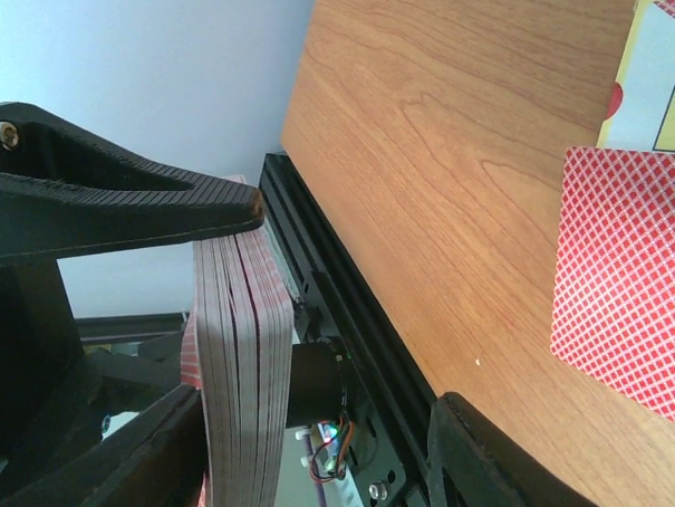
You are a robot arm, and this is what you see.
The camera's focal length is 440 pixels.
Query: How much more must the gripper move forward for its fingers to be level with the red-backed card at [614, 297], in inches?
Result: Still 2.4 inches.
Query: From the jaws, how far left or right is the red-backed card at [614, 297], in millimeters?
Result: For the red-backed card at [614, 297]: 102 millimeters right.
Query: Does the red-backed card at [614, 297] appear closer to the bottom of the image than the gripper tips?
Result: No.
